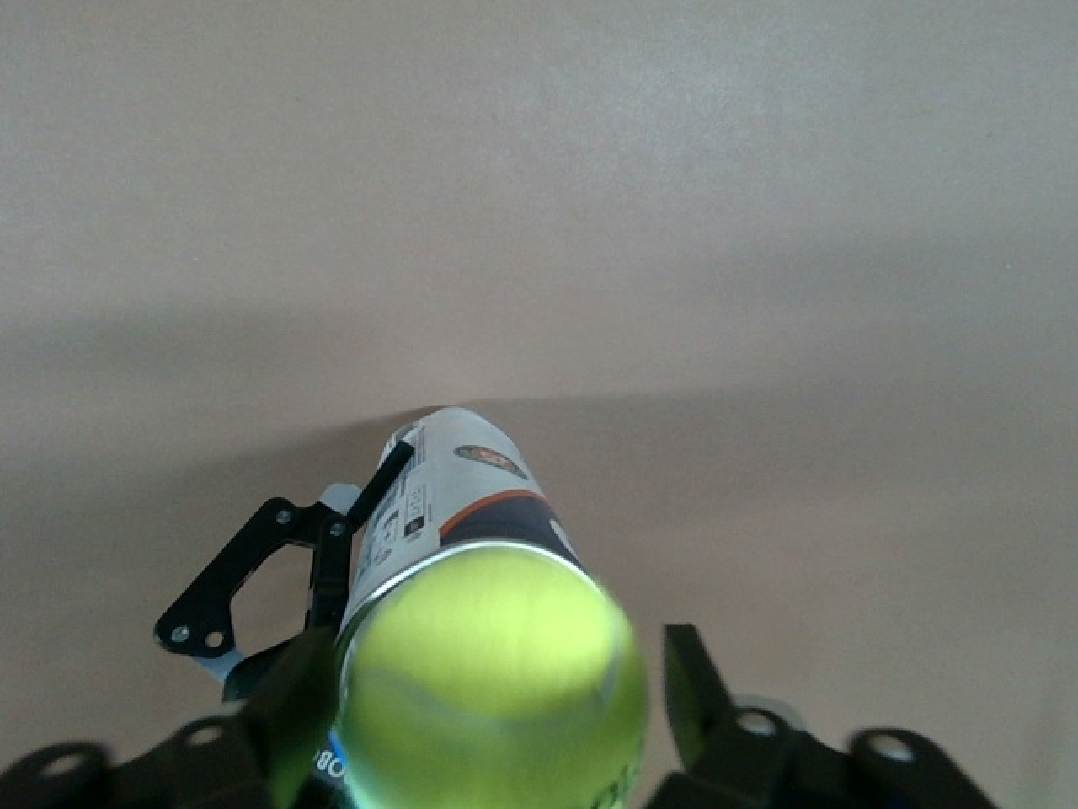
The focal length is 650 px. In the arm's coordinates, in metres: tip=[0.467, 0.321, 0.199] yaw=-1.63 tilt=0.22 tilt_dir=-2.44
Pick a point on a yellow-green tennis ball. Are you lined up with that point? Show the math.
Yellow-green tennis ball: pixel (499, 683)
Spot straight below the gripper: (499, 644)
Offset right in the picture ≈ -0.002 m
Offset up in the picture ≈ 0.000 m
Picture right, in the arm's axes = (cos(yaw), sin(yaw)) = (cos(-1.63), sin(-1.63)) = (-0.059, -0.998)
Picture up, in the arm's axes = (-sin(yaw), cos(yaw)) = (0.998, -0.059)
Move = offset right × picture right + offset up × picture up = -0.002 × (-0.059, -0.998) + 0.000 × (0.998, -0.059) = (0.000, 0.002) m
New position = tip + move = (0.467, 0.321) + (0.000, 0.002) = (0.467, 0.323) m
Distance to move = √(0.000² + 0.002²) = 0.002 m
Lined up (within 0.02 m)? 0.002 < 0.02, so yes
